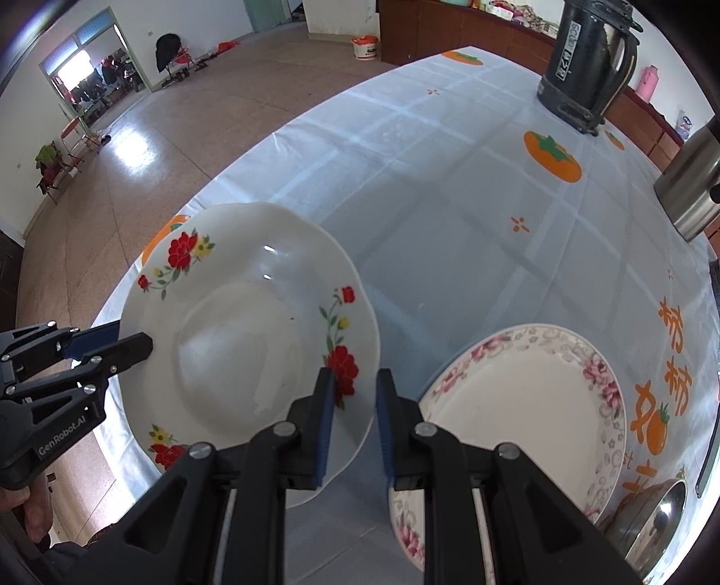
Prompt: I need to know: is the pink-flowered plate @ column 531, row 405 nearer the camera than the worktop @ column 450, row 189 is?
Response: Yes.

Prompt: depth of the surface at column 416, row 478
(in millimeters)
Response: 65

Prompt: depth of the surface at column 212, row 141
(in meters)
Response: 1.628

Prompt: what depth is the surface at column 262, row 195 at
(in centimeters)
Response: 24.2

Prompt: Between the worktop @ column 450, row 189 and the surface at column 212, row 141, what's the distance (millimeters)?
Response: 2157

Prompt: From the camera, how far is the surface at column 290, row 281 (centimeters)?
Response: 15.4

